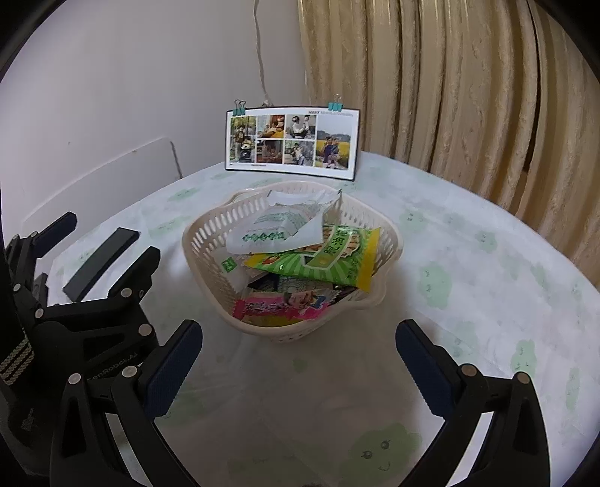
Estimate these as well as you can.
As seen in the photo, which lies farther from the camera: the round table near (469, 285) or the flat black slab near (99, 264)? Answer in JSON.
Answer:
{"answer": "flat black slab"}
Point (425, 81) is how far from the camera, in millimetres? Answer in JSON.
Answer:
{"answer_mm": 533}
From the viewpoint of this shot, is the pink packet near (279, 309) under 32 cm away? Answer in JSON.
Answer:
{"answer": true}
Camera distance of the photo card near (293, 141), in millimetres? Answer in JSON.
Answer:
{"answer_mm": 422}
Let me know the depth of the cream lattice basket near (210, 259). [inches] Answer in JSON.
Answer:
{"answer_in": 7.4}
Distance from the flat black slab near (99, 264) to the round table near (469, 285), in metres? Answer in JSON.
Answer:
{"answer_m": 0.517}
